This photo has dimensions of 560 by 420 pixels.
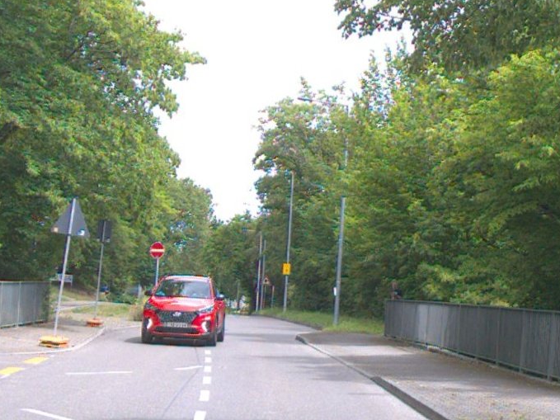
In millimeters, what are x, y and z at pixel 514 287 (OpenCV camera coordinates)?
(5094, 1594, 28671)

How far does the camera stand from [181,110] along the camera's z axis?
1441 inches

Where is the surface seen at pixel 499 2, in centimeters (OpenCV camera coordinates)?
(209, -189, 1272)

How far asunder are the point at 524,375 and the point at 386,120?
18.7m

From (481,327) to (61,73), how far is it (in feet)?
42.0

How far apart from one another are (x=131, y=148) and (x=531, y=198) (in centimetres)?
1399

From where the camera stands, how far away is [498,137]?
2202cm

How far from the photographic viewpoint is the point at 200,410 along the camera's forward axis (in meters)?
16.1

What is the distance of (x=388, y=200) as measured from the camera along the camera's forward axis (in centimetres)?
3668

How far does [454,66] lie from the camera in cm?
1375

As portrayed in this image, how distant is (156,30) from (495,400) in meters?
20.5

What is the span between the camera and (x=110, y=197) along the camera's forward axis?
34.3 m

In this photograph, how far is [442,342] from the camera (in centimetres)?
3192

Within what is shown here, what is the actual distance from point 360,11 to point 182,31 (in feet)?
75.4

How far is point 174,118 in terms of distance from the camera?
36.6m

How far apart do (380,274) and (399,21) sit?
40.6 m

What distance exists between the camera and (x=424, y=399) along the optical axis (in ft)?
55.8

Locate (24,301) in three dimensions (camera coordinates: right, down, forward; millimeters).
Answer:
(-6476, 2214, 34040)
